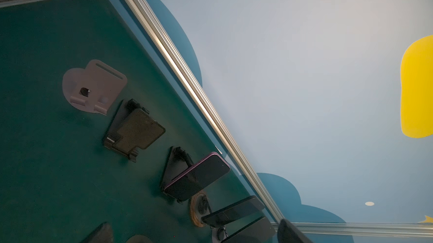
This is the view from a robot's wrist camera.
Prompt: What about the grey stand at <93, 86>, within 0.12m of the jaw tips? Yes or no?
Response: No.

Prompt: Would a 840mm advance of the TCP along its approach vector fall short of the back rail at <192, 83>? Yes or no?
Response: No.

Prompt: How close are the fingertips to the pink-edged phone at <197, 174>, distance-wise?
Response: 10.3in, roughly.

